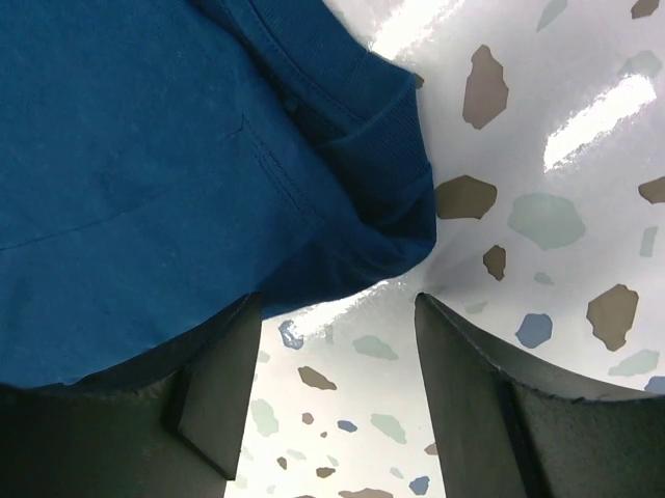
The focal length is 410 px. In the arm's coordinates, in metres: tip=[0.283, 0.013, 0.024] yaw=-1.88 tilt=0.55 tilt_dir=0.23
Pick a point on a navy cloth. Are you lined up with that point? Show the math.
Navy cloth: pixel (204, 153)
Going straight down, the gripper lands at: (342, 296)
Gap right in the picture ≈ -0.051 m
Gap up in the picture ≈ 0.051 m
Picture right, in the arm's axes = (cos(yaw), sin(yaw)) = (cos(-1.88), sin(-1.88)) = (-0.304, -0.953)
Picture up, in the arm's axes = (-sin(yaw), cos(yaw)) = (0.953, -0.304)
Move = gap right × picture right + gap up × picture up = -0.051 × (-0.304, -0.953) + 0.051 × (0.953, -0.304) = (0.064, 0.033) m
New position = tip + move = (0.283, 0.013) + (0.064, 0.033) = (0.347, 0.046) m
Length of the move = √(0.064² + 0.033²) = 0.072 m
Lined up (within 0.02 m)? 0.072 ≥ 0.02, so no
